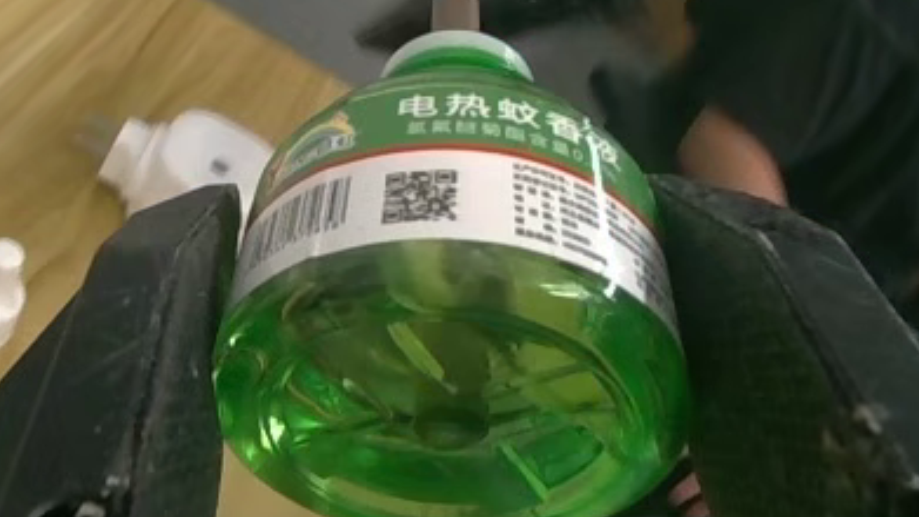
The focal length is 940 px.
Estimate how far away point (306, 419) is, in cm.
8.7
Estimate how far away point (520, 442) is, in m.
0.09
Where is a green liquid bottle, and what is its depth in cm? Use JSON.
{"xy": [447, 299], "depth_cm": 7.4}
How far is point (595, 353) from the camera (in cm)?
7.7
